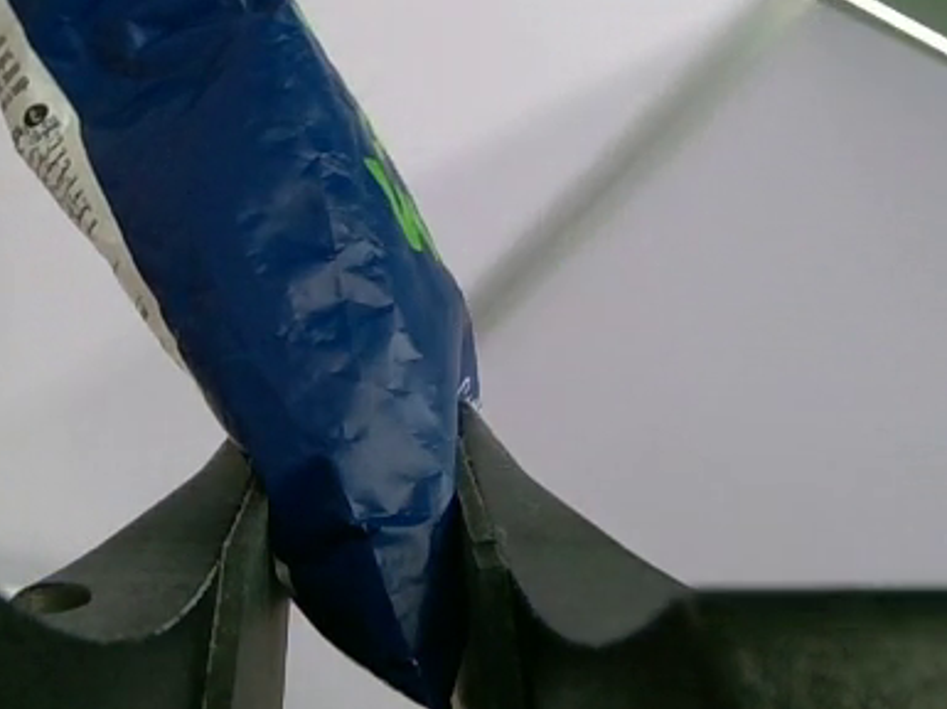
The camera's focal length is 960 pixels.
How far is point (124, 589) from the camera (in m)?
0.076
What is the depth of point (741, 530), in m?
0.799
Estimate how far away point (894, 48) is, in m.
0.881
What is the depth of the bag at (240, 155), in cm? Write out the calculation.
Real size ≈ 3.4 cm
Opposite edges: (95, 244), (347, 91)
Size in pixels = √((347 - 95)² + (244 - 91)²) = 295 px
Distance = focal length × real size / size in pixels = 960 × 3.4 / 295 = 11.1 cm
